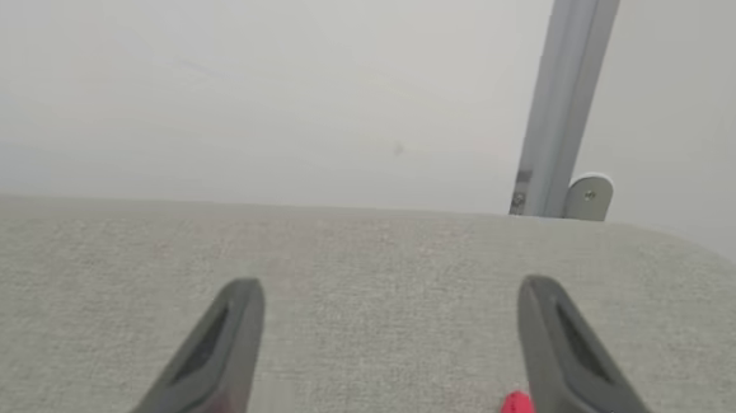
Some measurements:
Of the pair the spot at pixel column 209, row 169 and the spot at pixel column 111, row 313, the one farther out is the spot at pixel column 209, row 169.
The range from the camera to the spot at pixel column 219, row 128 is 50.6 cm.
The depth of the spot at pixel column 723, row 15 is 53.1 cm.
